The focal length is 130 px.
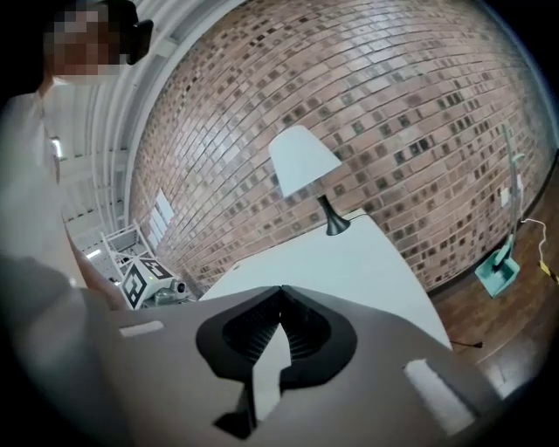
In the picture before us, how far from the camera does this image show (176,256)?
1.247 metres

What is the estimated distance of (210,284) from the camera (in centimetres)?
115.6

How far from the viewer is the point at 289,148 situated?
342 mm

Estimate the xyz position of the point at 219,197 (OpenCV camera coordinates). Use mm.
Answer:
(-361, -142, 732)

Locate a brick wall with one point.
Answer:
[420,113]

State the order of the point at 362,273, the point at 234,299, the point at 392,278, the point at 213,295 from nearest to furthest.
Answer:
the point at 234,299
the point at 392,278
the point at 362,273
the point at 213,295

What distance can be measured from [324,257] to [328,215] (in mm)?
162

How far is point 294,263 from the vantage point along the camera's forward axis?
0.415m

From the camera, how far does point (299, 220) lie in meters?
0.616

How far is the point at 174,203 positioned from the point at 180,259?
2.295ft

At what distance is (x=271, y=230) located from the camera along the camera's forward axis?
68.8 cm

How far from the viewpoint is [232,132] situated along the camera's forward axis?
1.862 ft

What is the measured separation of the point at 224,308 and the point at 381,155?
0.623m

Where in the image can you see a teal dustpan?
(496,264)

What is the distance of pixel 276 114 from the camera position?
0.479 meters

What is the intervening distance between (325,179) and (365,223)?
9.73 inches

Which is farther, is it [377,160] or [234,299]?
[377,160]

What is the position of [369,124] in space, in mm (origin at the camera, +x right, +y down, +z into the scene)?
(342, -374, 378)

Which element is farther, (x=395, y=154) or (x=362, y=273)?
(x=395, y=154)

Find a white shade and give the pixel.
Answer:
[301, 161]
